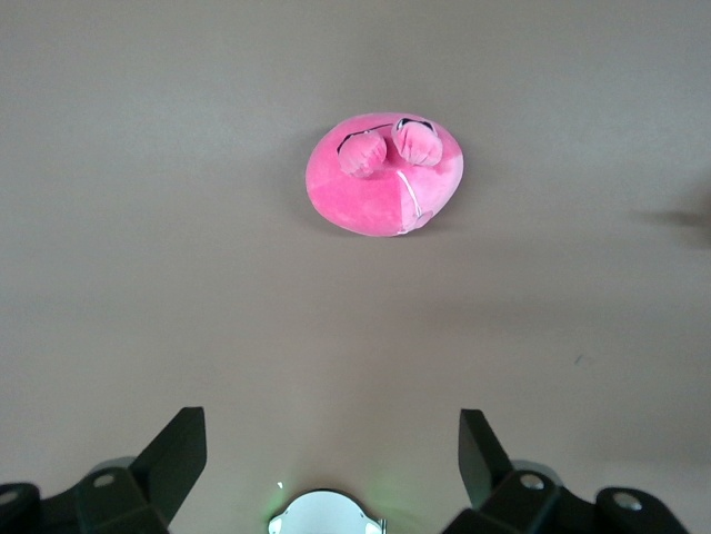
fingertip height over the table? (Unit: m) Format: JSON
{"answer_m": 0.48}
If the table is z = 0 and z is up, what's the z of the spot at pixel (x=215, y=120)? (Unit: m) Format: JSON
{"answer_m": 0.00}
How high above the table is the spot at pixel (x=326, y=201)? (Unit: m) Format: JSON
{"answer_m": 0.10}
